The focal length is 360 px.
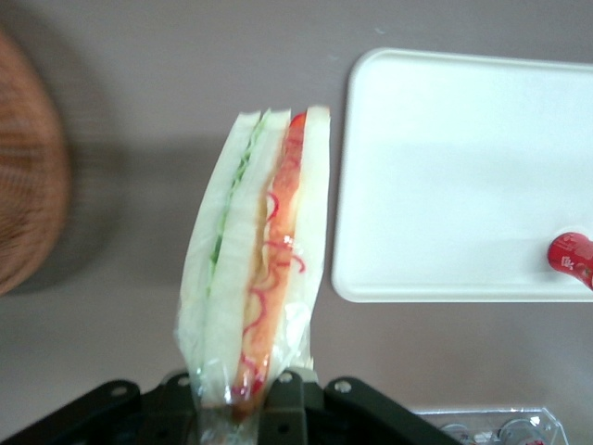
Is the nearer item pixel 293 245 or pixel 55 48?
pixel 293 245

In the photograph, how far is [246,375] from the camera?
108 millimetres

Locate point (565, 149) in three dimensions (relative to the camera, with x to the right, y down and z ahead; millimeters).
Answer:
(291, -84, 389)

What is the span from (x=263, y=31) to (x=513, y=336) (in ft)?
1.526

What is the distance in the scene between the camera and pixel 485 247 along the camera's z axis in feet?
1.364

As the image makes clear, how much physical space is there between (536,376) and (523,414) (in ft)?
0.207

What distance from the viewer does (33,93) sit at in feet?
0.945

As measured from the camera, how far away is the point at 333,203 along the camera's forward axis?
1.269 feet

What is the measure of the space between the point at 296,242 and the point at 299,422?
6.1 cm

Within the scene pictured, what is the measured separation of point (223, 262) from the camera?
12.6 centimetres

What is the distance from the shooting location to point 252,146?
0.524 ft

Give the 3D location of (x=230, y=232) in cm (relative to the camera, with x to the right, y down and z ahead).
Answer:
(-2.5, 0.2, 13.2)

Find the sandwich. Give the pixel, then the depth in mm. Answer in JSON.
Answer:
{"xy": [259, 269], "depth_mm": 125}

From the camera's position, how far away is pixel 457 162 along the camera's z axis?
38.2cm

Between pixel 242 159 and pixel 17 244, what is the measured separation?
0.311 meters

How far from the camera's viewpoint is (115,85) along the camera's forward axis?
1.092 ft

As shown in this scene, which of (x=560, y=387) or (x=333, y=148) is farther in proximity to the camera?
(x=560, y=387)

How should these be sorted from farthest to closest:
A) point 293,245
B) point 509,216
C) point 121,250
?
point 509,216 > point 121,250 > point 293,245
